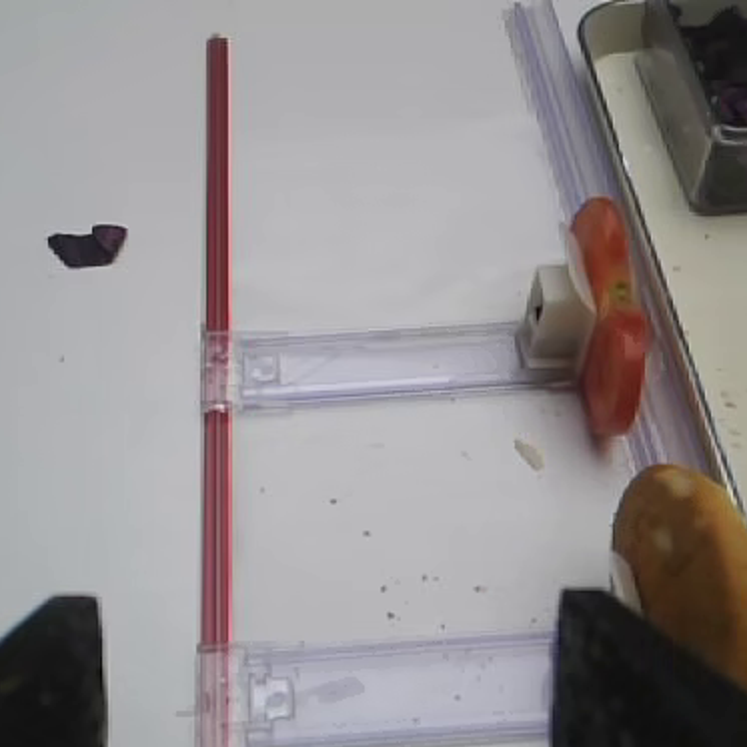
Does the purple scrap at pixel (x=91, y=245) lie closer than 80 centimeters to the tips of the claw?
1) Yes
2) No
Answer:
1
